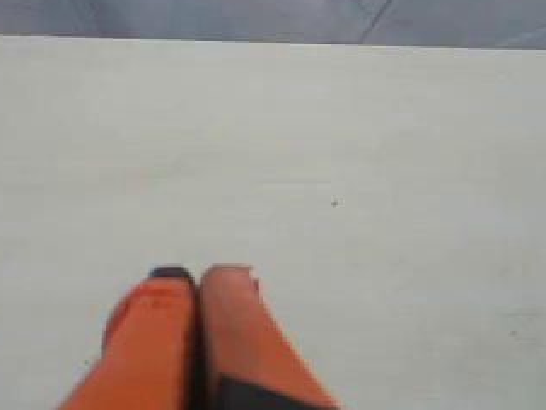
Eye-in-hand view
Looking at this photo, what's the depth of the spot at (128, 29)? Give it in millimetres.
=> 853 millimetres
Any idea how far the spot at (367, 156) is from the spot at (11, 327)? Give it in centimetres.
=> 25.7 centimetres
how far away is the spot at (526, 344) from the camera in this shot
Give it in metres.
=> 0.416 metres
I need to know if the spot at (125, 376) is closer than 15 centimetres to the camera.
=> yes
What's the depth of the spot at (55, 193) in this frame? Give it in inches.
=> 19.4 inches
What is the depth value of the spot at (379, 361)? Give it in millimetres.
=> 400 millimetres
